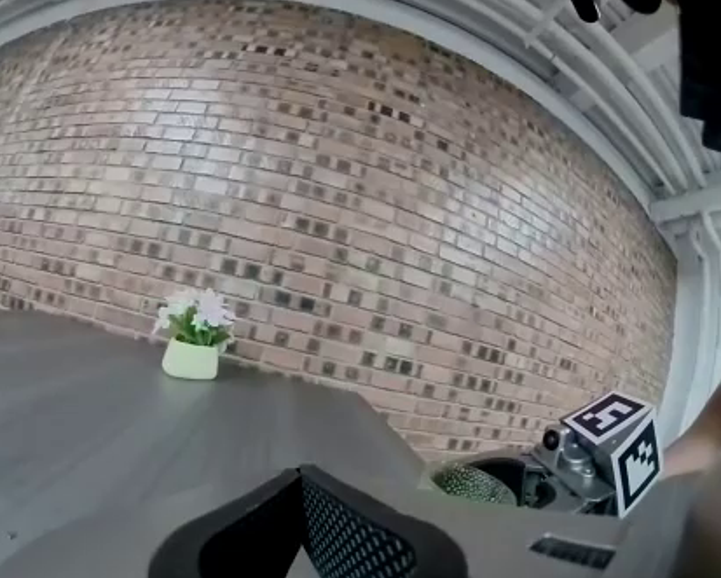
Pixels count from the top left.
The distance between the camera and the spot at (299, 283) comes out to 806 mm.
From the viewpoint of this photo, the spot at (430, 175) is 981 mm away.
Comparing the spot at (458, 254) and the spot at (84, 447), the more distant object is the spot at (458, 254).
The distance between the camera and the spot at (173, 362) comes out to 454 mm.
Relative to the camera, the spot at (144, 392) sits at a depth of 329 mm.
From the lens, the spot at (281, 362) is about 767 mm away.
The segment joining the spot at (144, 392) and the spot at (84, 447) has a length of 203 mm.
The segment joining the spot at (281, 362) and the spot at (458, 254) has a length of 729 mm.
